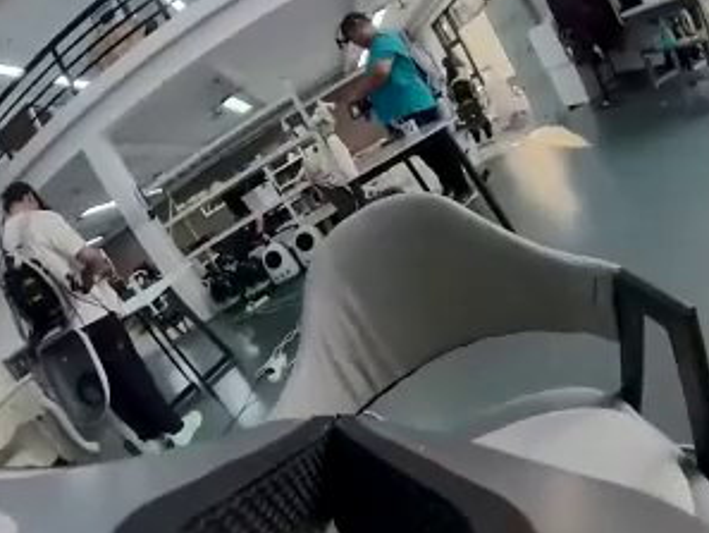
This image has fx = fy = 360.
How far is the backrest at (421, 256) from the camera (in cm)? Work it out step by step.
Actual span ≈ 25.6 cm
Edges: (404, 195), (448, 349)
Span in pixels = √((448 − 404)² + (349 − 195)²) = 160 px
Distance = focal length × actual span ÷ span in pixels = 360 × 25.6 ÷ 160 = 57.6 cm
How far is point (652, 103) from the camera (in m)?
2.292
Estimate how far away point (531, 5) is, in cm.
337.5
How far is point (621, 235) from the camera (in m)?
1.334
